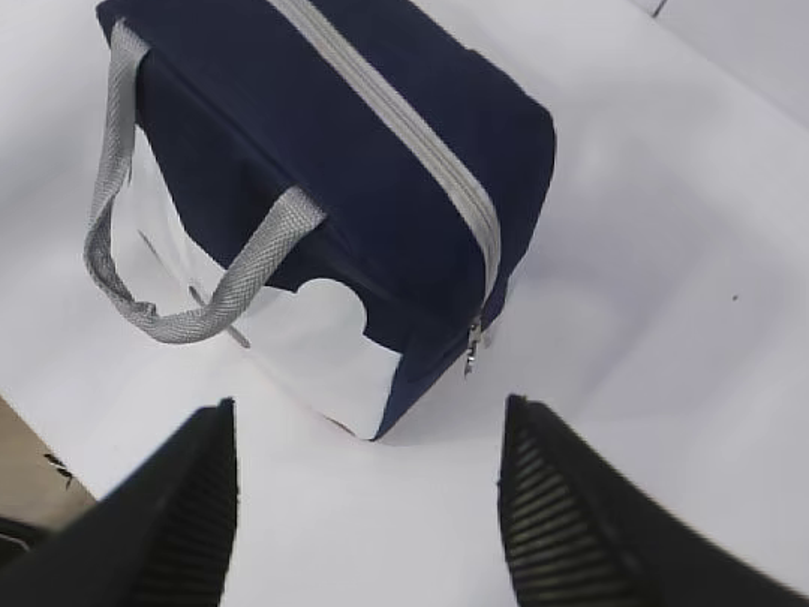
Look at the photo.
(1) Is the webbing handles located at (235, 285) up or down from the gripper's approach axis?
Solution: down
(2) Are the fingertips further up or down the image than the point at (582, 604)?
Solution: up
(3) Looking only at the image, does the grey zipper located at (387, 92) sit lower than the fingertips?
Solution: no
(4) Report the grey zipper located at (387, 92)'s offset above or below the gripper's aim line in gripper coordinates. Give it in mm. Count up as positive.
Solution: 22
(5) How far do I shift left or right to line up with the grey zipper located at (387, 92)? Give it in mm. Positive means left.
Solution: -13
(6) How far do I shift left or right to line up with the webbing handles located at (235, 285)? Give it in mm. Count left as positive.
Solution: 54
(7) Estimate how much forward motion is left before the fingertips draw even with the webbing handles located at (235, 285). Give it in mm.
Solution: 198
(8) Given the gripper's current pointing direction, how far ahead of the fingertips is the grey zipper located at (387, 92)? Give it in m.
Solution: 0.230
